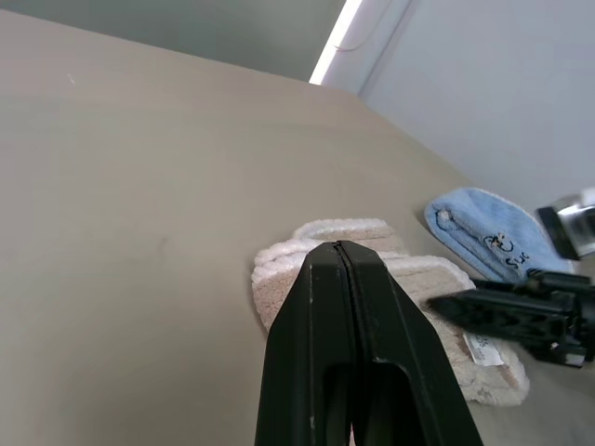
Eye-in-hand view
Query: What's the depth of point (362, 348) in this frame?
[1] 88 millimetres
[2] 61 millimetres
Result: 2
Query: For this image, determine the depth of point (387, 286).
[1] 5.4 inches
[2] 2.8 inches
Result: 2
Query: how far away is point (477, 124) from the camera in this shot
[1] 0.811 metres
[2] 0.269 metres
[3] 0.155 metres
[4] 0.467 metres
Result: 1
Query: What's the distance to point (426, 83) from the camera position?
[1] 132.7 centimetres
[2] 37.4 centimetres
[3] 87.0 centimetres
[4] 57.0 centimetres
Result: 3
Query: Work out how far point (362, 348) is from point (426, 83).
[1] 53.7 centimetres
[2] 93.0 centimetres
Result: 2
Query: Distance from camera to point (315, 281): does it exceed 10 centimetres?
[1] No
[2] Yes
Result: 1
